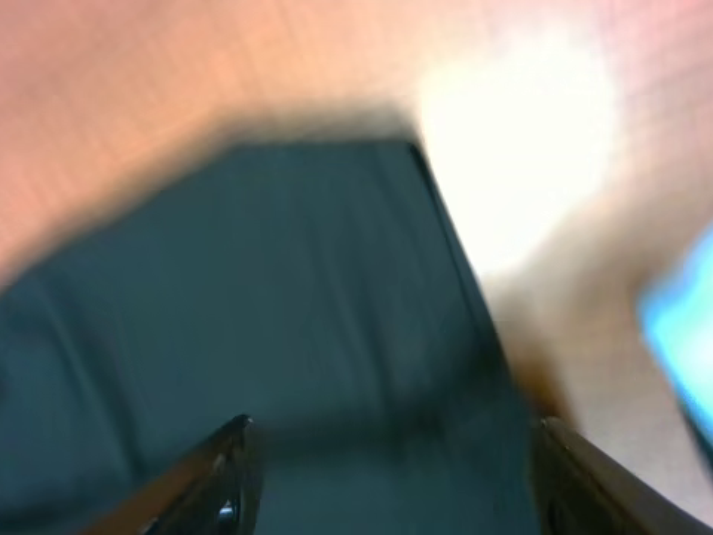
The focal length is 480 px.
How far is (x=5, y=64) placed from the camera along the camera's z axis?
30.4 cm

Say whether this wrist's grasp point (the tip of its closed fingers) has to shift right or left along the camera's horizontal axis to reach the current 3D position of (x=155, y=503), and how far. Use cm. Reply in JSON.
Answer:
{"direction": "left", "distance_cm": 3.3}

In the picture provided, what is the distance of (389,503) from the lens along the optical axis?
234 mm

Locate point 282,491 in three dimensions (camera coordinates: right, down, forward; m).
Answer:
(-0.038, 0.118, 0.257)

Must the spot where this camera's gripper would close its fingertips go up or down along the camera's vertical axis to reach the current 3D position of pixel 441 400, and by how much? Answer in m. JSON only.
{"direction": "down", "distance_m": 0.026}

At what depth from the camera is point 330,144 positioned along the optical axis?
0.228 metres

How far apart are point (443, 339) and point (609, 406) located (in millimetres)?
74

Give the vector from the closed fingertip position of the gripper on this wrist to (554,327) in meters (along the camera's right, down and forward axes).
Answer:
(0.076, -0.009, 0.102)

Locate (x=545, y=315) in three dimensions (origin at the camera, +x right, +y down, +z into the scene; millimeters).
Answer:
(80, 20, 197)

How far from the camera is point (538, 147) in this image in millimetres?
193

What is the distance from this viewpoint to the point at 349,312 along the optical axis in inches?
9.13

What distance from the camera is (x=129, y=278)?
28.3cm

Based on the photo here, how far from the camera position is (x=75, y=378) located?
30.7 cm

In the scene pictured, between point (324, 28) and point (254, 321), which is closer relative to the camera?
point (324, 28)

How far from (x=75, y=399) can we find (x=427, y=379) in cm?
22.5

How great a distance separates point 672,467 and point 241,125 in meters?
0.247

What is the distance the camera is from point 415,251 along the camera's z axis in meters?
0.216

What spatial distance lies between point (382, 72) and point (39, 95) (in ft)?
0.701

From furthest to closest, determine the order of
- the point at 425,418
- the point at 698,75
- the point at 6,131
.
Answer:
the point at 6,131 → the point at 425,418 → the point at 698,75

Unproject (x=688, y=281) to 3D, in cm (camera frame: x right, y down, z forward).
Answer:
(12.6, 0.5, 17.2)

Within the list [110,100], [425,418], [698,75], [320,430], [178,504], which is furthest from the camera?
[110,100]

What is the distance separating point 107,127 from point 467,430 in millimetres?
250

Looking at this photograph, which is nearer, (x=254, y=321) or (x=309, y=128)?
(x=309, y=128)

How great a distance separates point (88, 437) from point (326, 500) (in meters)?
0.161

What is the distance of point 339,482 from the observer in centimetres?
24.3

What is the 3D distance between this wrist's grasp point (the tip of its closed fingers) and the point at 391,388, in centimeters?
13.5

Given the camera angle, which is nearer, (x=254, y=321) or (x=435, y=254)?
(x=435, y=254)
